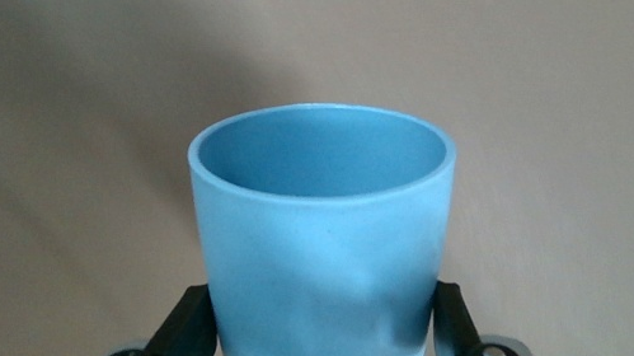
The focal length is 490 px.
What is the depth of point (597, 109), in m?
0.312
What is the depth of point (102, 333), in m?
0.293
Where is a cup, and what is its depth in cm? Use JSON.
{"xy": [295, 290], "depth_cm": 12.4}
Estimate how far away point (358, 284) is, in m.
0.125
